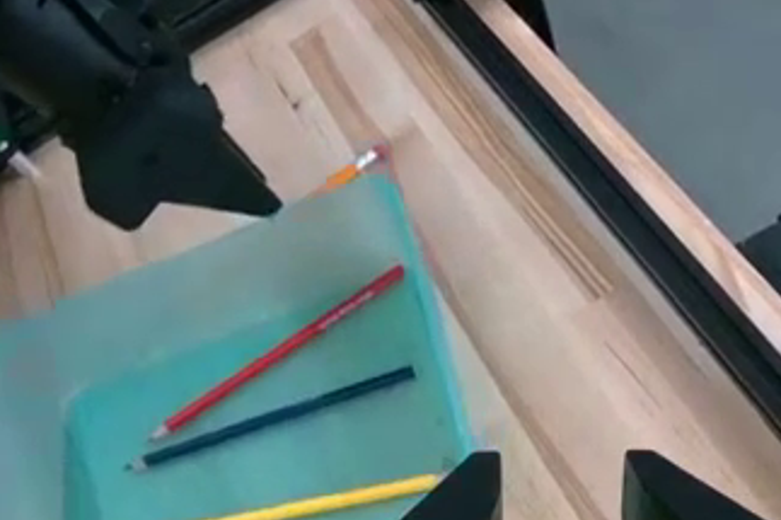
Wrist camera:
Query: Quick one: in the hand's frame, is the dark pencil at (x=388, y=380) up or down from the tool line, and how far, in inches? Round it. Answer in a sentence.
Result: For the arm to point straight at the dark pencil at (x=388, y=380), its up/down shift in gripper coordinates is 4 inches down.
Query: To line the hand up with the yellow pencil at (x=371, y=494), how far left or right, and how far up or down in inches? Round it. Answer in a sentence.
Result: The lateral and vertical move bringing the gripper in line with the yellow pencil at (x=371, y=494) is 3 inches left and 6 inches down.
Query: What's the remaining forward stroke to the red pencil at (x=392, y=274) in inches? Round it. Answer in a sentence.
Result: Only counting the approach direction, the red pencil at (x=392, y=274) is forward of the fingertip plane by 14 inches.
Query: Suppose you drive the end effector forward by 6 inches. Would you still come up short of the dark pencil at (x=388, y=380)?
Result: yep
